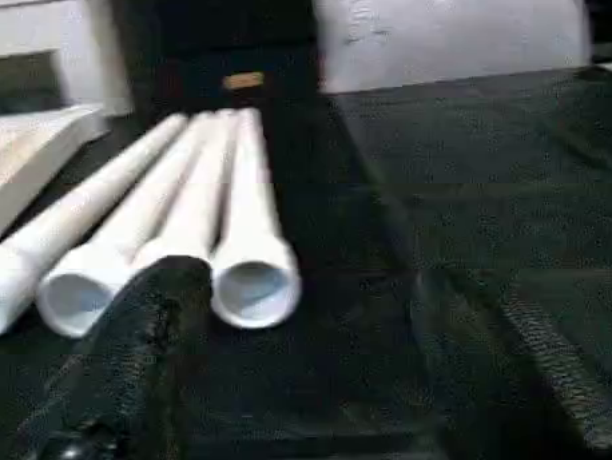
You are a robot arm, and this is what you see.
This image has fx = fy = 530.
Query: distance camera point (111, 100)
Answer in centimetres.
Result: I'd say 79.3 centimetres.
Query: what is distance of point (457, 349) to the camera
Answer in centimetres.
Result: Around 8.7 centimetres.
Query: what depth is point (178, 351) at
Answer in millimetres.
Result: Approximately 79 millimetres.
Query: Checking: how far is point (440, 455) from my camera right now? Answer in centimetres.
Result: Roughly 23.0 centimetres.
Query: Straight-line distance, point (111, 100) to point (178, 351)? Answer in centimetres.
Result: 79.7 centimetres or so.
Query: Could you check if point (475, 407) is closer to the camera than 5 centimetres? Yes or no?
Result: no
